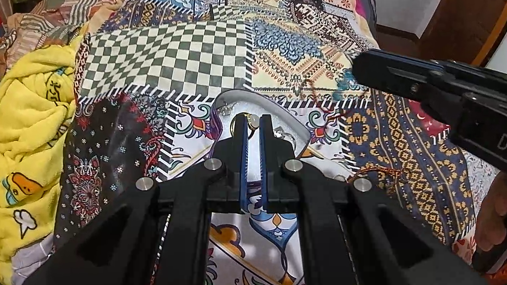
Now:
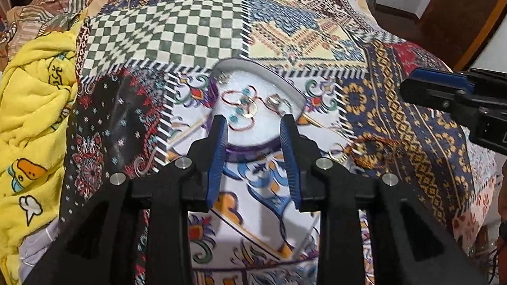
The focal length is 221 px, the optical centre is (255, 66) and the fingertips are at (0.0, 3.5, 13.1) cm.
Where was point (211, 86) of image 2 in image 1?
[214, 117]
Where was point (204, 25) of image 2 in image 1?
[207, 52]
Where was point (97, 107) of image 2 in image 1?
[95, 130]
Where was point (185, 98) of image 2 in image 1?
[187, 128]
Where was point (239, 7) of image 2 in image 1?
[243, 33]
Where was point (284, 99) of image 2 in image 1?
[288, 133]
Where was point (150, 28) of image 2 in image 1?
[151, 52]
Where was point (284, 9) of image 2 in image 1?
[288, 35]
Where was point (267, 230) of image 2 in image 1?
[268, 262]
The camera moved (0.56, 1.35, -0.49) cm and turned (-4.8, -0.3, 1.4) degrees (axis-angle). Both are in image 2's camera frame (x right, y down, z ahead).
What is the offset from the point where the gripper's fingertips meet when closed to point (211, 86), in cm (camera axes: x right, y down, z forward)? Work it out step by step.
Same point in image 1: (214, 117)
Lens distortion: too large to triangulate
Depth ~ 20.8 cm
Right of the camera = (x - centre x) * depth / focal length = (211 - 255) * 20.8 / 221 = -4.1 cm
Down from the camera = (y - centre y) * depth / focal length = (86 - 66) * 20.8 / 221 = 1.9 cm
Offset = (right, down, depth) - fingertips = (-4.1, 1.9, 20.8) - (0.0, 3.5, 13.1) = (-4.1, -1.6, 7.7) cm
Between the fingers? no
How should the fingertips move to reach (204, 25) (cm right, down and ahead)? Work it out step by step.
Same point in image 1: (207, 52)
Lens distortion: small
Without the rotation = (207, 52) rotated by (4.8, 0.3, -1.4) degrees = (207, 34)
Disparity in y = 34 - 25 = 9 px, too small to triangulate
Depth ~ 28.0 cm
Right of the camera ~ -6.6 cm
Down from the camera ~ -5.3 cm
Offset = (right, down, depth) - fingertips = (-6.6, -5.3, 28.0) - (0.0, 3.5, 13.1) = (-6.6, -8.8, 14.9) cm
Between the fingers? no
